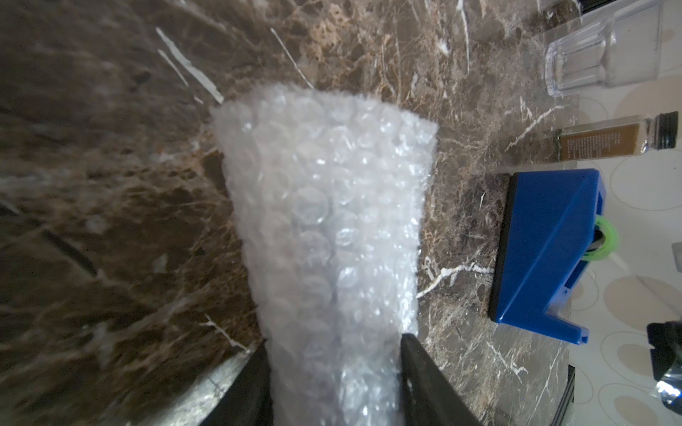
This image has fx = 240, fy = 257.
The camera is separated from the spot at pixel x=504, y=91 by 24.2 centimetres.
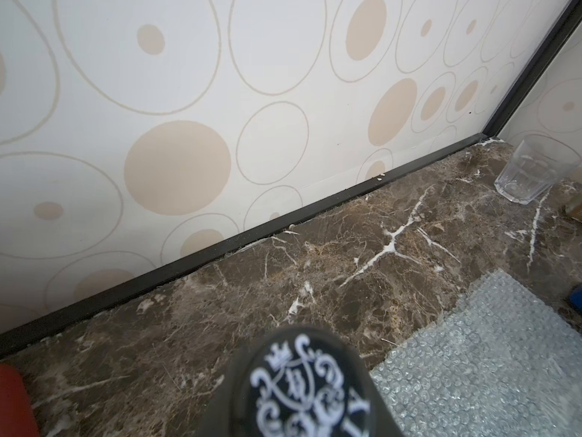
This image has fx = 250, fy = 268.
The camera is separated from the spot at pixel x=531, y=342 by 28.1 centimetres.
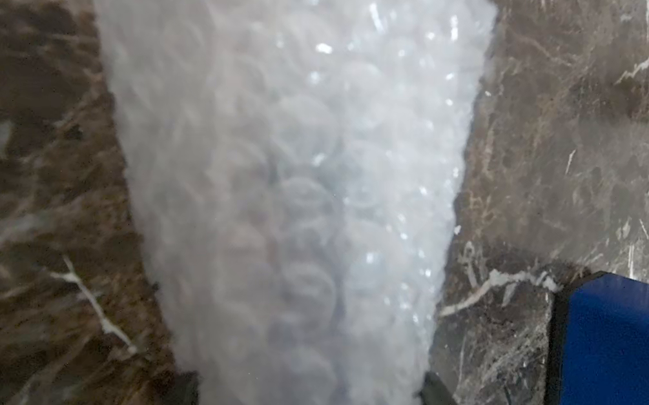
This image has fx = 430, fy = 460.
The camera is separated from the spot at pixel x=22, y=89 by 7.4 centimetres.
